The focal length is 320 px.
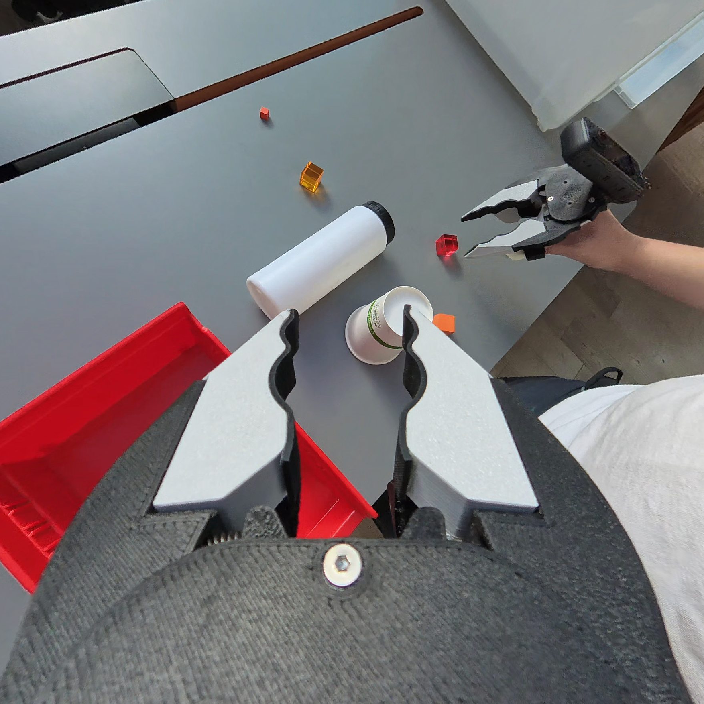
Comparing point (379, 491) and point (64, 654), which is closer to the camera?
point (64, 654)

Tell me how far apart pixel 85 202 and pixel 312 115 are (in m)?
0.347

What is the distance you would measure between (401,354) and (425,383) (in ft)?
1.259

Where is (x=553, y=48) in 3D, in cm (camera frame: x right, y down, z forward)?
(35.8, -53.9, 55.4)

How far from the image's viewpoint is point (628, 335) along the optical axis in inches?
66.10

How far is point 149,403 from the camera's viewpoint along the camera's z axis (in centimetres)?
37.0

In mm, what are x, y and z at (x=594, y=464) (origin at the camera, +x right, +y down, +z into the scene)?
(213, 99, 287)

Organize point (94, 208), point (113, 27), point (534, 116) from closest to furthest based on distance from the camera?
point (94, 208)
point (113, 27)
point (534, 116)

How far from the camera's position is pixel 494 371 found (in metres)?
1.408

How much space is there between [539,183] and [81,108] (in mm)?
595

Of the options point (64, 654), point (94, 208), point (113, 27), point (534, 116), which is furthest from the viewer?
point (534, 116)

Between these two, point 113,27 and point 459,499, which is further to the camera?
point 113,27

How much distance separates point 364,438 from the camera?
0.433 m

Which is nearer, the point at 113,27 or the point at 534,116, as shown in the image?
the point at 113,27

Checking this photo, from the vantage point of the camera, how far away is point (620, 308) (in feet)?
5.575

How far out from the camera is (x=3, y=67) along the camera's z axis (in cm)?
39.0

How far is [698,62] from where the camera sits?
3.103 feet

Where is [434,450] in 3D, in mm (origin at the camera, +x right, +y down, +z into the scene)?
(19, 22, 73)

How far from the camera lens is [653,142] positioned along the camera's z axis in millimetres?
790

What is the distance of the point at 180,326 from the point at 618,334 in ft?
6.717

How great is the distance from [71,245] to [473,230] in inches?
22.62

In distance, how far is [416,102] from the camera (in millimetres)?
569

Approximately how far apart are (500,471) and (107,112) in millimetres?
601
